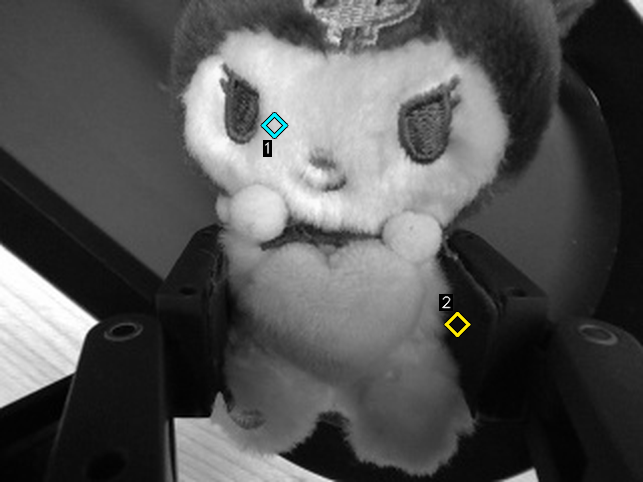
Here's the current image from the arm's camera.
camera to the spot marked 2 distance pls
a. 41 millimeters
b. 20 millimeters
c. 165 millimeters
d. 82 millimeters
d. 82 millimeters
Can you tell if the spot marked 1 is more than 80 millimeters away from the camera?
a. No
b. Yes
a. No
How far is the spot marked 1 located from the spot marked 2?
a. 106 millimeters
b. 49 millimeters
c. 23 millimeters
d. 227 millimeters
b. 49 millimeters
